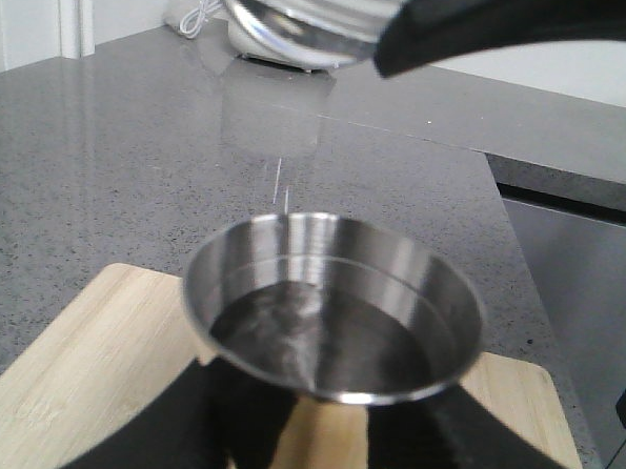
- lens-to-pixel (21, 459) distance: 0.212 meters.
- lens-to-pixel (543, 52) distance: 1.155 meters.
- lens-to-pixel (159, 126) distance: 0.585 meters.
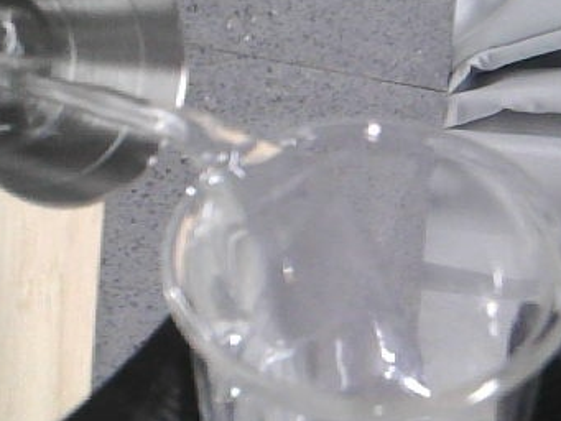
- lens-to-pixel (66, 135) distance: 0.135 meters.
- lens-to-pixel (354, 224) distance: 0.125 meters.
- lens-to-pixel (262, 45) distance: 0.421 meters.
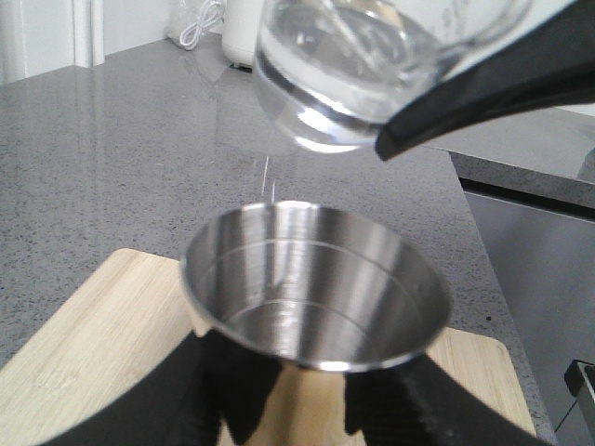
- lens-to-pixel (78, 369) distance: 0.236 meters.
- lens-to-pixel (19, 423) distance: 0.206 meters.
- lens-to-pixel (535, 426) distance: 0.279 meters.
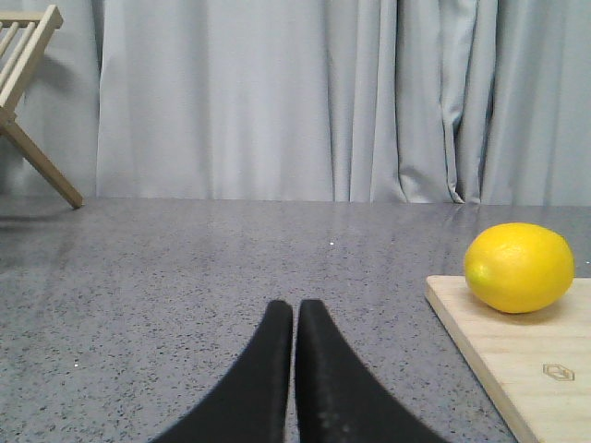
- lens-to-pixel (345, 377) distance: 0.075 meters.
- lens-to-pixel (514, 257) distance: 0.312 meters.
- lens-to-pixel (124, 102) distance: 0.684 meters.
